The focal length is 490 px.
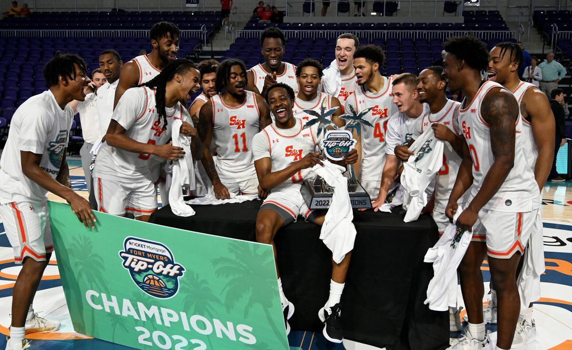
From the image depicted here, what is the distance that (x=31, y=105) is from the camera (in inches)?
113

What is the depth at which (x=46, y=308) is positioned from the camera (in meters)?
3.61

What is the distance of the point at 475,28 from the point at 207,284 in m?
13.0

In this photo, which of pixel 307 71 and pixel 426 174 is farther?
pixel 307 71

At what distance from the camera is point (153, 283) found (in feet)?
9.37

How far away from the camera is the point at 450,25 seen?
558 inches

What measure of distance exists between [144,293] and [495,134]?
2.15m

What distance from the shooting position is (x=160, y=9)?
18.8m

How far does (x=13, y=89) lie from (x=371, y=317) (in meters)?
12.4

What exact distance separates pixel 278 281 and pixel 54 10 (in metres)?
20.1

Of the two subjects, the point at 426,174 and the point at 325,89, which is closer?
the point at 426,174

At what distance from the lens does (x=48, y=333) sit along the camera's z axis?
3.26 m

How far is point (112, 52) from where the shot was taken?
4.72 meters

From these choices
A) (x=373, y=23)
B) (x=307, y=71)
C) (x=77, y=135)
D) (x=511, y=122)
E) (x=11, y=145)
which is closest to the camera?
(x=511, y=122)

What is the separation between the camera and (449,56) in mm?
2762

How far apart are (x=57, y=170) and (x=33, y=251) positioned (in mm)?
533

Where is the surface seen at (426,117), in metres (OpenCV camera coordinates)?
(0.97, -0.40, 3.40)

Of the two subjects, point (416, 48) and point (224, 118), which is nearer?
point (224, 118)

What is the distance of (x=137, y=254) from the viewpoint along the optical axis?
2.83 metres

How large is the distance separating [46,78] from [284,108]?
59.7 inches

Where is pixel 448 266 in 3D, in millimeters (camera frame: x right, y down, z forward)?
(944, 532, 2855)

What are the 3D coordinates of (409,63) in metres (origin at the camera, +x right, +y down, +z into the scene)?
(2.92, -2.64, 11.63)

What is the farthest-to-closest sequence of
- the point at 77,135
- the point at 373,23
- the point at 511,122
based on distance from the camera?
the point at 373,23 > the point at 77,135 > the point at 511,122
